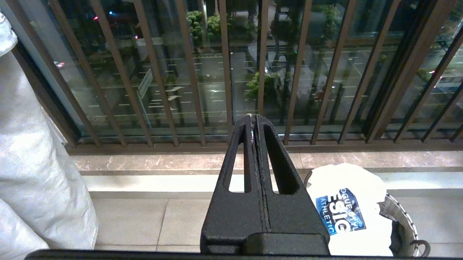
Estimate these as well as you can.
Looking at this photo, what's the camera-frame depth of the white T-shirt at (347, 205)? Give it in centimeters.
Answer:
77.8
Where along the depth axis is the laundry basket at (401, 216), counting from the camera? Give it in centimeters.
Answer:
82.8
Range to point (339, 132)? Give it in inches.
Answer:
43.2
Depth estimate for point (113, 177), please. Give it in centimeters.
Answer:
119.4
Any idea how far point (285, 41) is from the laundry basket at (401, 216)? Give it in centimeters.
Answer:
73.7
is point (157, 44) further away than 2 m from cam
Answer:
no
